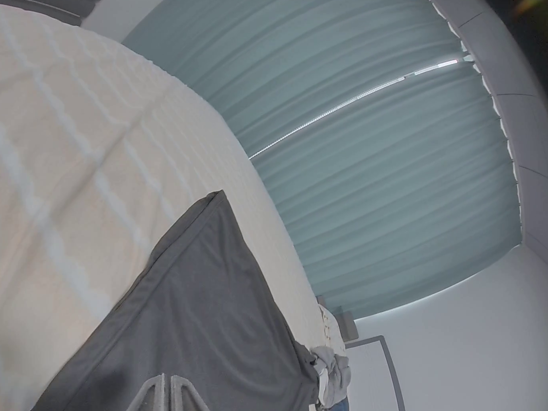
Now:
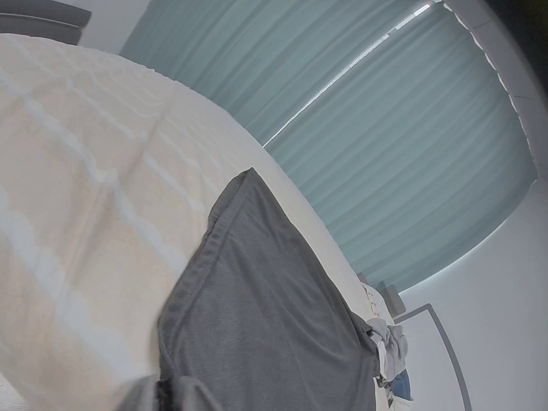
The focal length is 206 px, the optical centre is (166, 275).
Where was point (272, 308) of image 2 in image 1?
[198, 352]
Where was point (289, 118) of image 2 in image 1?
[282, 134]
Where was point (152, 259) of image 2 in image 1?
[71, 307]
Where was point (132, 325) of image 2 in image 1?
[40, 374]
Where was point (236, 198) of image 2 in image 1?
[193, 226]
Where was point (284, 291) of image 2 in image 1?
[220, 331]
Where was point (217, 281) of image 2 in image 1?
[139, 329]
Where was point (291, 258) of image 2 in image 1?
[240, 291]
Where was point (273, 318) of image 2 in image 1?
[196, 363]
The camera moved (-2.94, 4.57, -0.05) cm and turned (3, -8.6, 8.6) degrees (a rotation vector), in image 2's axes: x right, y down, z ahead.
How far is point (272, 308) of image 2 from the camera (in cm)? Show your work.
Match in image 1: (198, 352)
Lens distortion: too large to triangulate
Estimated depth: about 18.1 cm
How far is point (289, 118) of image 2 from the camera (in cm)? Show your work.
Match in image 1: (282, 134)
Lens distortion: too large to triangulate
Estimated depth: about 111.9 cm
